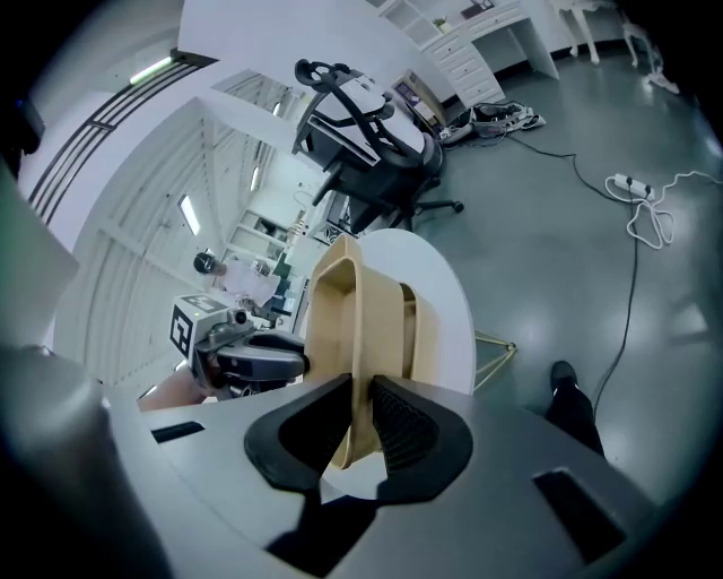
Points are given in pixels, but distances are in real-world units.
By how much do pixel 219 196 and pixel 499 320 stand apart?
5223mm

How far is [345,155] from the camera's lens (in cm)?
102.1

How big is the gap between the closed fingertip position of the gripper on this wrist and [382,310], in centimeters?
4.9

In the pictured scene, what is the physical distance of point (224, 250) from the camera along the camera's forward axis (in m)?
4.86

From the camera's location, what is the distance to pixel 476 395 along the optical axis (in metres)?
0.60

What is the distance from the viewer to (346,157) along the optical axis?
1.03 metres

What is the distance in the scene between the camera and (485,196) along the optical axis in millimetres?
791

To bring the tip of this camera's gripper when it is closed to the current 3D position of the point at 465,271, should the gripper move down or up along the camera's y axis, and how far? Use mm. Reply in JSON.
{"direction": "up", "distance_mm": 167}

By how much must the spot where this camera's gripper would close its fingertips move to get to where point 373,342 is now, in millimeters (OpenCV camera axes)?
(14, -20, 7)

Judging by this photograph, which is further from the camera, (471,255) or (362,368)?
(471,255)

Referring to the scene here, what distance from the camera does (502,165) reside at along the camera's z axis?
71.6 centimetres

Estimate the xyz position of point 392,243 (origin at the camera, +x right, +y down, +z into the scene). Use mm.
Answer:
(43, -73, 241)

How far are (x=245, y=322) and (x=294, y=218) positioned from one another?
6652 millimetres

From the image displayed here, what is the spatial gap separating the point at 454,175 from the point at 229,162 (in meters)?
4.56

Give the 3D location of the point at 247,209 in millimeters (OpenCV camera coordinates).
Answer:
(-4100, -3007, 5093)

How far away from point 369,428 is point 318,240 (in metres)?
1.98

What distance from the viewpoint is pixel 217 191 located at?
2.67 metres

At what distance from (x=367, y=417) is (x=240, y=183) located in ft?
20.37

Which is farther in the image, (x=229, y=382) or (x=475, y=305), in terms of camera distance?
(x=475, y=305)

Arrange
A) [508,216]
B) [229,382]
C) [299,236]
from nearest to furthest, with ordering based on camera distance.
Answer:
[229,382], [508,216], [299,236]

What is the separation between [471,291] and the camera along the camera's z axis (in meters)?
0.76

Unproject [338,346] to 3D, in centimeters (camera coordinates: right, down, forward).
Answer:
(-2.6, 5.5, 17.4)

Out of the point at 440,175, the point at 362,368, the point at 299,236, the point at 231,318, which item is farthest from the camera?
the point at 299,236

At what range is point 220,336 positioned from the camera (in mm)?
175

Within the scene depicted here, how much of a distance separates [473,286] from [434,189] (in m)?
0.84

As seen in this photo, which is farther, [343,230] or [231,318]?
[343,230]

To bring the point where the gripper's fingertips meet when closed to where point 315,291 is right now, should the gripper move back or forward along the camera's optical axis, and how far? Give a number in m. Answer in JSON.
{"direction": "forward", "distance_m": 0.068}
